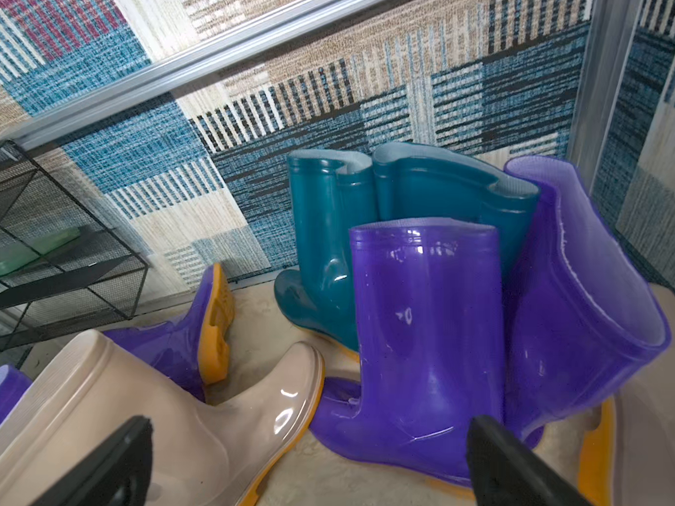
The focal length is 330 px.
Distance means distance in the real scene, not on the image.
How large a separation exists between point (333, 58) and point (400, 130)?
0.146m

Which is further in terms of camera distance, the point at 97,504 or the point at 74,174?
the point at 74,174

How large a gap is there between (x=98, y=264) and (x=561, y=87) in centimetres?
85.7

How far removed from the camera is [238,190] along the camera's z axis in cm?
58.2

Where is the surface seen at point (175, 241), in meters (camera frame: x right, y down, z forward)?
(-0.327, -0.022, 0.643)

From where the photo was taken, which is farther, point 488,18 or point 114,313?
point 114,313

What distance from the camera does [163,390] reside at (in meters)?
0.305

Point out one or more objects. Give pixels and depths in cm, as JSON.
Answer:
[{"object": "leaning purple boot", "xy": [576, 290], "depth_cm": 20.4}, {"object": "glossy purple boot", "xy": [426, 347], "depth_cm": 33.4}]

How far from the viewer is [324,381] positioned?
1.528 feet

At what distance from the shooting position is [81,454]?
0.837 feet

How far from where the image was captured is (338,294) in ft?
1.491

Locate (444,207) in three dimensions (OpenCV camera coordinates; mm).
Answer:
(103, -42, 332)

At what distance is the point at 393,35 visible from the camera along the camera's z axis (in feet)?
1.494

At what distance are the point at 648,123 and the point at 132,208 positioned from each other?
77.9 centimetres

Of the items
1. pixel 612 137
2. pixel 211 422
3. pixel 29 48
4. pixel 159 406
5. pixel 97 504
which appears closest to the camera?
pixel 97 504

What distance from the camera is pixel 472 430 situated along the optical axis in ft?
0.330

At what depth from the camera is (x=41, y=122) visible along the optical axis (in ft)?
1.421

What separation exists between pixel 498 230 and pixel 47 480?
0.404 metres
